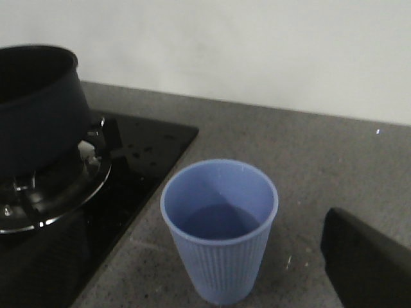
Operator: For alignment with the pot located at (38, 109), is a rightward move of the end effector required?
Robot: nope
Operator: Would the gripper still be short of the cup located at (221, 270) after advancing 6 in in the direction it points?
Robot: nope
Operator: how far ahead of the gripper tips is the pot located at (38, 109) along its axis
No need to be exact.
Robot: 0.19 m
